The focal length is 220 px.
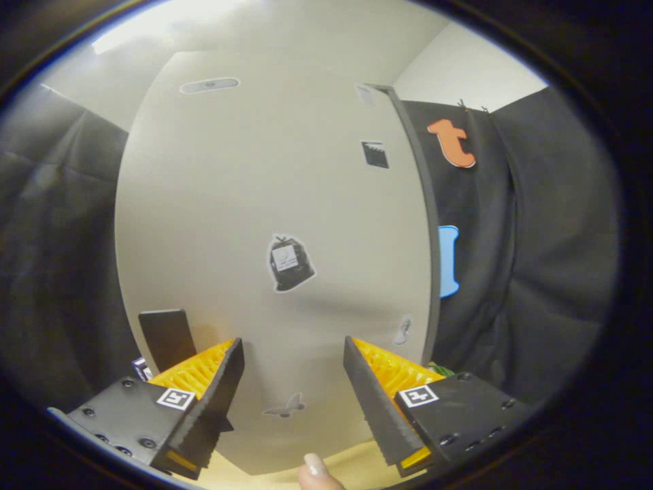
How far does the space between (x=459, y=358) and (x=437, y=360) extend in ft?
0.38

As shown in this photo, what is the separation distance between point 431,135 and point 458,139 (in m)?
0.11

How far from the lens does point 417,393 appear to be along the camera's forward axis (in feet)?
0.21

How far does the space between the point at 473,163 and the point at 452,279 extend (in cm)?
48.4

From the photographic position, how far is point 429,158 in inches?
26.06

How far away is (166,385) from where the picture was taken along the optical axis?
2.42 inches

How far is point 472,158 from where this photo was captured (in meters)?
0.63

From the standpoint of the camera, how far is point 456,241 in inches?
26.15

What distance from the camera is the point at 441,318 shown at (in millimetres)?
684

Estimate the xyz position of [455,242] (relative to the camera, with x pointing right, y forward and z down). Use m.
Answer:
(0.437, 0.664, -0.014)

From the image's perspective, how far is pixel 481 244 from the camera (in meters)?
0.65

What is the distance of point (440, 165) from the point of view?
65.7 cm

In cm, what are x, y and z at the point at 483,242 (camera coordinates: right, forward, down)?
(55.8, 64.3, -1.7)

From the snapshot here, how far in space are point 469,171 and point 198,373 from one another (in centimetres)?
89.2

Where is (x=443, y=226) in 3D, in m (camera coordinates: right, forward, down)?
(0.391, 0.667, -0.071)

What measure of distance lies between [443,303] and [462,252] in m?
0.21

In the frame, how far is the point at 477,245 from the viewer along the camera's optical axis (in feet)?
2.13
